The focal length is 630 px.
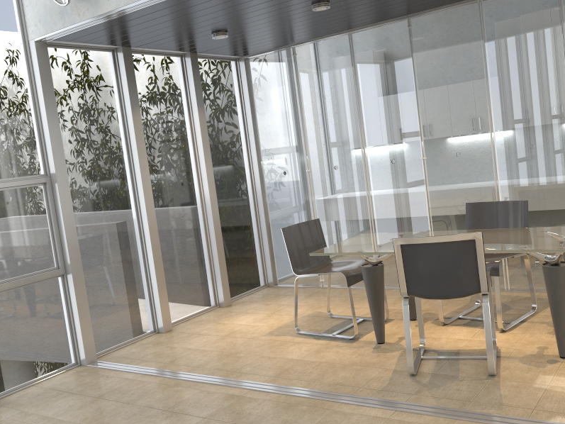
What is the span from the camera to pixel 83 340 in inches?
205

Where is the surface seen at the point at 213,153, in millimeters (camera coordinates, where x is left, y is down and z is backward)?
(759, -639, -6855)

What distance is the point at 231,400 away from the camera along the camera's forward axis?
4.08 m

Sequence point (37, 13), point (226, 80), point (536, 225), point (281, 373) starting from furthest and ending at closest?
point (226, 80) > point (536, 225) > point (37, 13) > point (281, 373)

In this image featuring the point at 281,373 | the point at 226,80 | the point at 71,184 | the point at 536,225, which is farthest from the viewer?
the point at 226,80

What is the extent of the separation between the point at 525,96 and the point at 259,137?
296 cm

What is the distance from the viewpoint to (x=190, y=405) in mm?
4076

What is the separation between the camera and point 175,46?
603 centimetres

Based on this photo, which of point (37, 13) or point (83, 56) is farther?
point (83, 56)

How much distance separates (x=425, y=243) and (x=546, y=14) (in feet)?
8.95

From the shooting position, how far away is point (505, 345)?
4.48 metres

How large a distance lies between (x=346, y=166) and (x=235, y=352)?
8.24 feet

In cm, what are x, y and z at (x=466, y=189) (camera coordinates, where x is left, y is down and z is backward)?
(-174, -21, -601)

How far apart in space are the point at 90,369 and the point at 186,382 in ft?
3.53

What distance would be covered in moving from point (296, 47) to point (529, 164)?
8.87 ft

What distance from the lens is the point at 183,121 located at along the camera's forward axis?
6.51m

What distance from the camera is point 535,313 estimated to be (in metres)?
5.16

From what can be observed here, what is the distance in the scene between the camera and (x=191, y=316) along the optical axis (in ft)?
21.1

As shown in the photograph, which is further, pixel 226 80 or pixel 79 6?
pixel 226 80

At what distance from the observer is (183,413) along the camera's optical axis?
3.97m

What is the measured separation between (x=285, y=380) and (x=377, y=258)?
1.16 meters

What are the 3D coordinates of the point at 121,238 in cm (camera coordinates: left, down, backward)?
(148, 24, -574)

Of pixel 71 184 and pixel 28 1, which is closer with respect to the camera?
pixel 28 1
